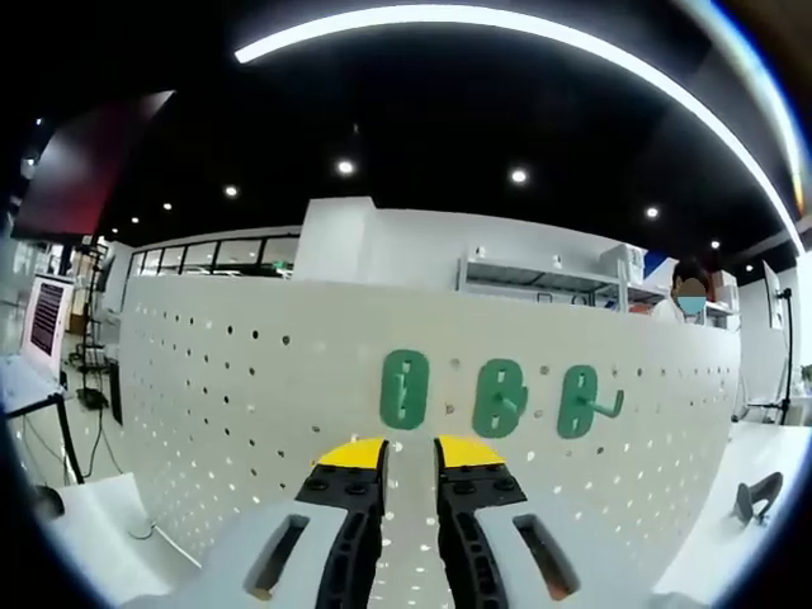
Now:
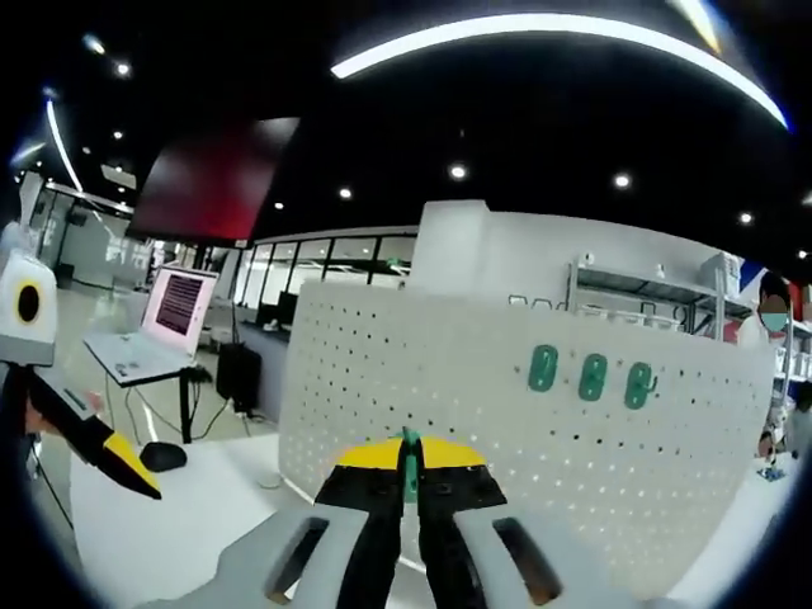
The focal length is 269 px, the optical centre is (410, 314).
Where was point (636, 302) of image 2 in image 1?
[531, 293]
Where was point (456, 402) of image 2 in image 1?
[275, 446]
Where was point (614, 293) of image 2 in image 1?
[506, 286]
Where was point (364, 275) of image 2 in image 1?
[249, 280]
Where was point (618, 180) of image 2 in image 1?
[515, 176]
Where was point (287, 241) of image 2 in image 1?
[175, 246]
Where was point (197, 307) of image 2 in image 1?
[58, 321]
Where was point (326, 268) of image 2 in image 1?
[212, 273]
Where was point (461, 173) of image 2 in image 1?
[348, 168]
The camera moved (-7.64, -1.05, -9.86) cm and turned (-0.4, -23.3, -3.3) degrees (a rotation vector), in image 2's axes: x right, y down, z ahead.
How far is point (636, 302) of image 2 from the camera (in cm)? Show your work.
In image 1: (531, 293)
Lens distortion: too large to triangulate
Estimated depth: about 193.1 cm
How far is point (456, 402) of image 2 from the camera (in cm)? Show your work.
In image 1: (275, 446)
Lens distortion: too large to triangulate
Estimated depth: about 26.7 cm
